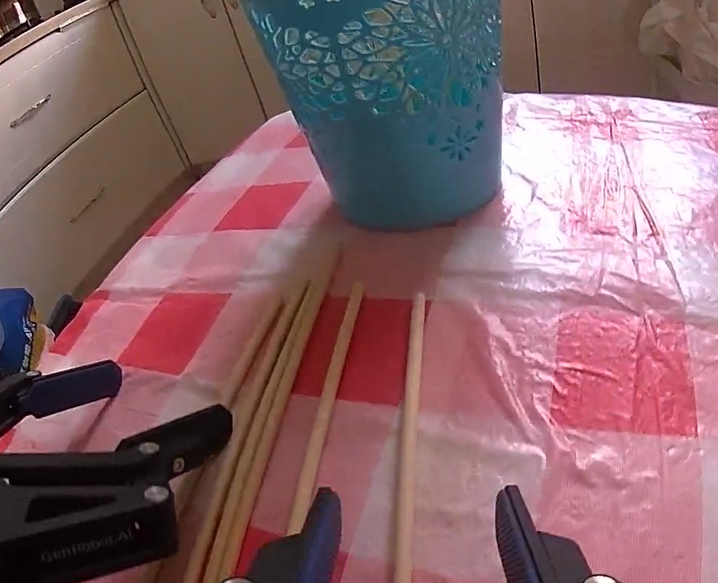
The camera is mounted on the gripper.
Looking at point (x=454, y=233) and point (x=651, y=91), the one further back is point (x=651, y=91).
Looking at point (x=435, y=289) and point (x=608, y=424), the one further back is point (x=435, y=289).
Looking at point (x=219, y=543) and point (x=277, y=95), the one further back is point (x=277, y=95).
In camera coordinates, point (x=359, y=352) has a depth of 7.6 inches.
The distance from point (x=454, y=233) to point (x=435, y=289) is 1.7 inches.
